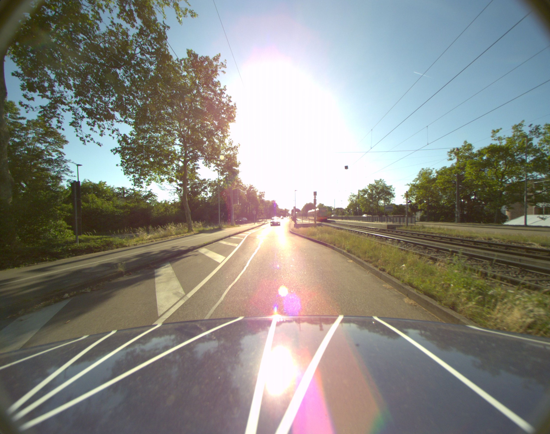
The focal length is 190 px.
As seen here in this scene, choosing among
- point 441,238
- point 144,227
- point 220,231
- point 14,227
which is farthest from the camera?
point 144,227

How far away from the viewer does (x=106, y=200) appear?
35961 mm

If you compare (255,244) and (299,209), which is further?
(299,209)

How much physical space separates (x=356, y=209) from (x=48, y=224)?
262ft

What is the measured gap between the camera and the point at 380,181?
59.7 m

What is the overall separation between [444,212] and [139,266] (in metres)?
50.6

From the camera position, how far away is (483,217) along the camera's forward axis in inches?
1398

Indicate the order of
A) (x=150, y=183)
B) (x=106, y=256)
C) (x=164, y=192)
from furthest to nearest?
(x=164, y=192) → (x=150, y=183) → (x=106, y=256)

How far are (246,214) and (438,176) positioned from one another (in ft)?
193

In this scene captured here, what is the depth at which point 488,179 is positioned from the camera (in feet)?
98.0

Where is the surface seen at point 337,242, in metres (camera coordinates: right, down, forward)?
(2.98, 1.13, 9.39)

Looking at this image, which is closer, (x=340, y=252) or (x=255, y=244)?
(x=340, y=252)

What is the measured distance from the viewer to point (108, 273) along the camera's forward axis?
5.98 meters

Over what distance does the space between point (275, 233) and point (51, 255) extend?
1419 centimetres

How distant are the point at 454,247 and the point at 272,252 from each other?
8122 mm

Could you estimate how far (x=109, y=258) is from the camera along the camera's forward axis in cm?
815

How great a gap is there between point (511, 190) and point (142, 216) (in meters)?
51.5

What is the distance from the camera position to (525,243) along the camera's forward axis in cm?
848

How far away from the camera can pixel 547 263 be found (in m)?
5.49

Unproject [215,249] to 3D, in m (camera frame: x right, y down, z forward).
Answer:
(-3.43, 1.71, 10.91)

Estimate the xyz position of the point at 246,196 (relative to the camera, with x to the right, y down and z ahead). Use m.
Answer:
(-9.62, -7.34, 61.98)

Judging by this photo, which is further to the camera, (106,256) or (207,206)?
(207,206)

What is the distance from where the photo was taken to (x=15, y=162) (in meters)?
7.27
